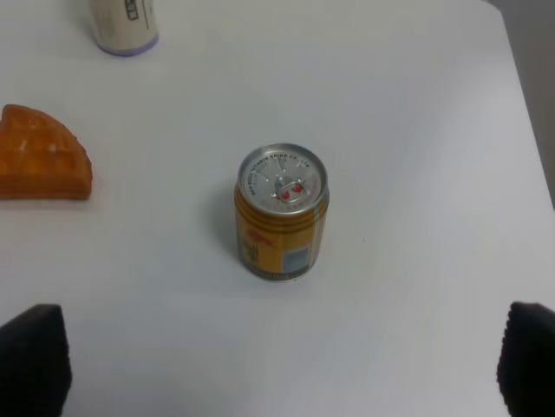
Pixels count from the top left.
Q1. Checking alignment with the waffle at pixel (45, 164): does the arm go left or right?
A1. left

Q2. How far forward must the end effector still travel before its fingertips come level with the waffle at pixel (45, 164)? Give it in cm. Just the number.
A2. 29.8

